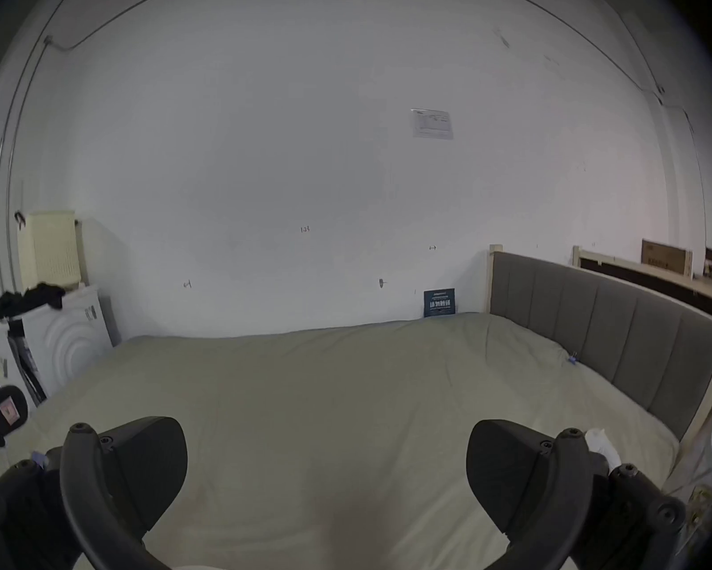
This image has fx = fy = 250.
- How far does the camera sit from the spot at (299, 447)?
A) 0.851 m
B) 1.566 m
C) 0.463 m
- C)
- the spot at (529, 416) vs the spot at (340, 318), which is further away
A) the spot at (340, 318)
B) the spot at (529, 416)
- A)
- Checking: how far is the spot at (301, 270) from my camera right now?
A) 5.046 m
B) 10.542 m
C) 2.415 m
D) 1.156 m
- D)
- Range to the spot at (360, 214)?
A) 2.090 m
B) 1.141 m
C) 7.011 m
D) 3.828 m
- B)
- What depth would a depth sensor at the camera report for the spot at (322, 187)?
A) 1.095 m
B) 1.670 m
- A)
